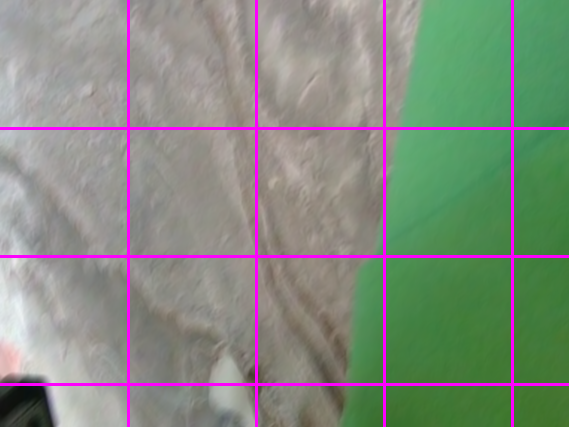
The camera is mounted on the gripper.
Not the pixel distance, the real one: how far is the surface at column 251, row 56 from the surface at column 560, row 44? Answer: Approximately 2.5 inches
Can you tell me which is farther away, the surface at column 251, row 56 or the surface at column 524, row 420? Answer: The surface at column 251, row 56
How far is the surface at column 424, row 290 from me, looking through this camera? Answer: Approximately 3.0 inches
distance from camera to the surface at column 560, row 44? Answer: Approximately 2.4 inches
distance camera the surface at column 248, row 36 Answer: Approximately 4.5 inches
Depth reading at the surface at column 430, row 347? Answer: Approximately 3.0 inches
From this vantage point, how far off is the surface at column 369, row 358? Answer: Approximately 3.4 inches
